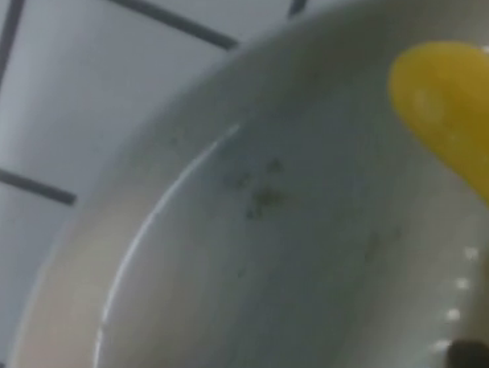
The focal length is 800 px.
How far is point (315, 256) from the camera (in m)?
0.168
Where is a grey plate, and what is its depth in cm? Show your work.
Position in the image: (253, 298)
Opposite edges: (125, 150), (450, 339)
Size in pixels = √((450 − 125)² + (339 − 150)²) = 376 px
Real size ≈ 8.0 cm
Depth = focal length × real size ÷ size in pixels = 800 × 8.0 ÷ 376 = 17.0 cm
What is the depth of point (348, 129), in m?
0.161
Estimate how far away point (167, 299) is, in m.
0.166
